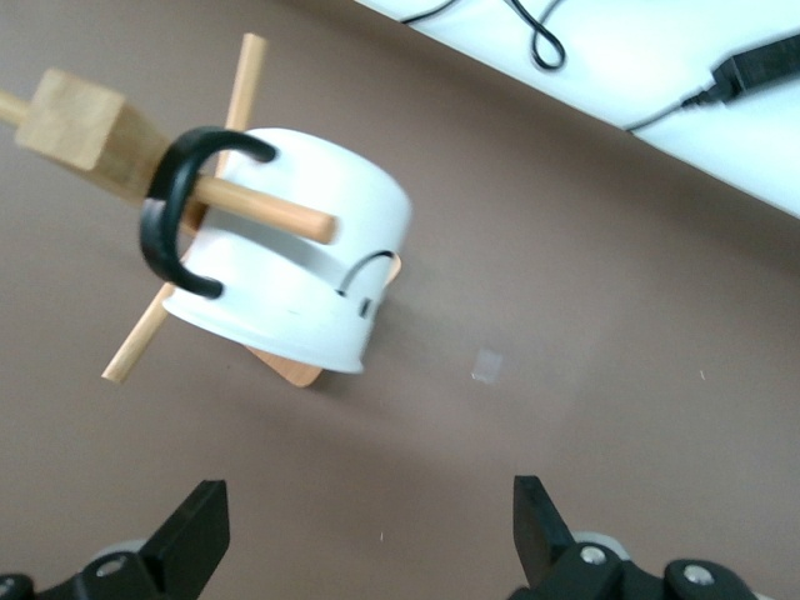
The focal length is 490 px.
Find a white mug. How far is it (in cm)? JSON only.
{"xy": [301, 299], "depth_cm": 19.0}
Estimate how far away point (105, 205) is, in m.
0.480
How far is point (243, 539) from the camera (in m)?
0.452
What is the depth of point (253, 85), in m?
0.242
